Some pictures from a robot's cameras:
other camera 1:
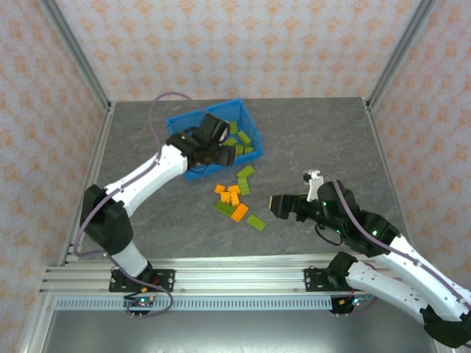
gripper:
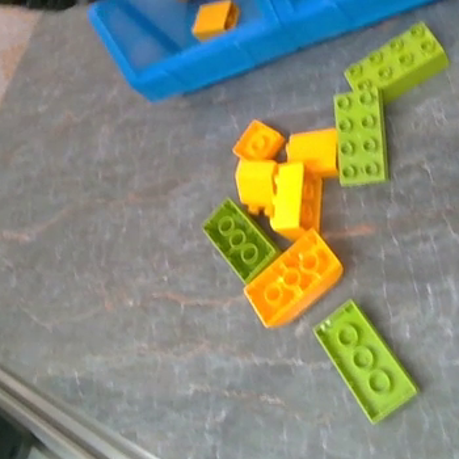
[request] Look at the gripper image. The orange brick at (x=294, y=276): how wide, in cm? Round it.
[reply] 4 centimetres
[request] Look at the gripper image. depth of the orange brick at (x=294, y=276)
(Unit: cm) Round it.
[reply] 34 centimetres
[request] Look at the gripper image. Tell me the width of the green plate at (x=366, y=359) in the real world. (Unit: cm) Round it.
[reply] 3 centimetres
